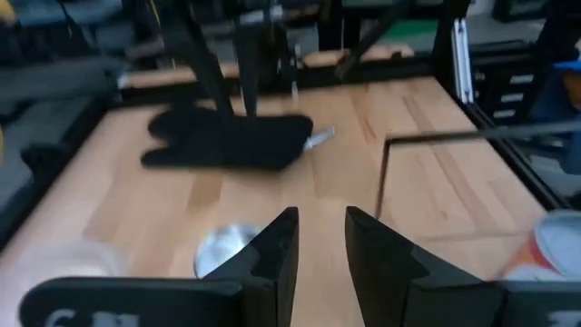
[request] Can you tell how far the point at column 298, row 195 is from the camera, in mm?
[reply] Roughly 419 mm.
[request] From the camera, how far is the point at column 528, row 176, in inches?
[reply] Roughly 15.7 in.
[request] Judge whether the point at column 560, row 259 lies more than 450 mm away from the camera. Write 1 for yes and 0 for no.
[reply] 0
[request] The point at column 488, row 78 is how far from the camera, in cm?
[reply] Roughly 62.6 cm.
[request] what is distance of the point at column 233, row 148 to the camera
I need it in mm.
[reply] Roughly 476 mm.
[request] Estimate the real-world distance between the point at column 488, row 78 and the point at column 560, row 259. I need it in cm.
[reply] Roughly 56.1 cm.
